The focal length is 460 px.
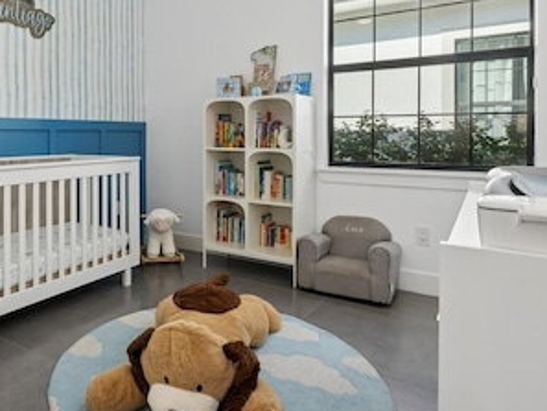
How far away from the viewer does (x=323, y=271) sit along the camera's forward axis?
3041 millimetres

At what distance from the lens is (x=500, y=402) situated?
97 centimetres

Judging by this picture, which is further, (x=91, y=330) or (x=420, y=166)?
(x=420, y=166)

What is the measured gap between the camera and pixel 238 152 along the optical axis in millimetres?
3557

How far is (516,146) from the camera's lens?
3.00 metres

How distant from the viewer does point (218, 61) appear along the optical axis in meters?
3.63

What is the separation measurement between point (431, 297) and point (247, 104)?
1695mm

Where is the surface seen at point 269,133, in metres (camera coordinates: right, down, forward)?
(-0.05, -0.53, 3.31)

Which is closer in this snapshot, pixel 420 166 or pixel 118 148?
pixel 420 166

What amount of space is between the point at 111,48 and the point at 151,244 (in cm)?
169

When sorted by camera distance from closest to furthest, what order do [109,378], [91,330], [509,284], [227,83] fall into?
[509,284] < [109,378] < [91,330] < [227,83]

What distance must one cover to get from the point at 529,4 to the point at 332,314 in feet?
6.91

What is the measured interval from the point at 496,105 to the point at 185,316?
226 centimetres

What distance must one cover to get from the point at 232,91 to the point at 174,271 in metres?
1.45

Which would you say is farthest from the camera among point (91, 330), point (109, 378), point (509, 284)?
point (91, 330)

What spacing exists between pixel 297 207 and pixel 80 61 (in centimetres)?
201

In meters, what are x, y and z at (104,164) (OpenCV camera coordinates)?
(-1.09, -0.26, 2.75)

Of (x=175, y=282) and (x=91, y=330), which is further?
(x=175, y=282)

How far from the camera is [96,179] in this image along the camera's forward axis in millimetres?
2726

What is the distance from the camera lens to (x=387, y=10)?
10.4 feet

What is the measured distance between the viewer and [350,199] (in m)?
3.34

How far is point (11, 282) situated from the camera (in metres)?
2.22

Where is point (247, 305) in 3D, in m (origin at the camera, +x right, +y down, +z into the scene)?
(-0.15, 0.46, 2.28)
